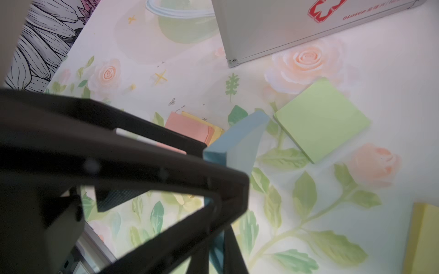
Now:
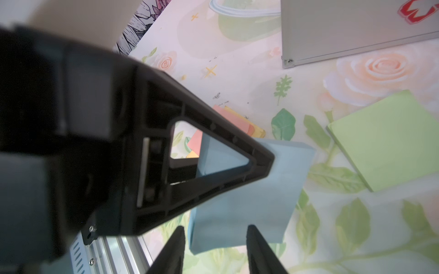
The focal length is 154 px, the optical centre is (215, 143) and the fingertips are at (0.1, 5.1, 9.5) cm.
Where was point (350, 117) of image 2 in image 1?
[289, 104]
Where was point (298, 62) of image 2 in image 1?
[241, 60]
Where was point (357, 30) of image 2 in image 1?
[282, 29]
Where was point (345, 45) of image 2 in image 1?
[276, 42]
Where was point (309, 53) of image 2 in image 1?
[249, 51]
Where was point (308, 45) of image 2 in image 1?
[246, 44]
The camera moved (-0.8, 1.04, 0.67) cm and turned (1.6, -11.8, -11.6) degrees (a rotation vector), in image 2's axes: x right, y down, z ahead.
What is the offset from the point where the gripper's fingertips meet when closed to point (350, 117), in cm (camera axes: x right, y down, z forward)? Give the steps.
Match in image 1: (289, 104)
Lens distortion: small
Corrected for the turn = (289, 104) rotated by (-1.6, 11.8, 11.6) degrees = (339, 125)
Shift in x = 339 − 350 = -11 px
Pixels from centre = 339 − 215 = 124 px
Depth = (focal length × move right − pixels from centre × move ahead) / shift = (154 × (-0.8) − 124 × 0.67) / (-11) = (-123.2 − 83.08) / (-11) = -206.28 / (-11) = 18.8 cm
Right of the camera ≈ 16.5 cm
Down from the camera ≈ -3.0 cm
Offset = (right, down, depth) − fingertips = (16.5, -3.0, 18.8) − (0.1, 5.1, 9.5) = (16.4, -8.1, 9.3) cm
Between the fingers? no
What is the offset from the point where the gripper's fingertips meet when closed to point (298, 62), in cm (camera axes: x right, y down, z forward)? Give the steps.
Match in image 1: (241, 60)
Lens distortion: small
Corrected for the turn = (241, 60) rotated by (-1.6, 11.8, 11.6) degrees = (292, 70)
Shift in y = 70 − 62 = 8 px, too small to triangulate
Depth ≈ 22.5 cm
Right of the camera ≈ 12.2 cm
Down from the camera ≈ -11.1 cm
Offset = (right, down, depth) − fingertips = (12.2, -11.1, 22.5) − (0.1, 5.1, 9.5) = (12.1, -16.2, 13.0) cm
Between the fingers? no
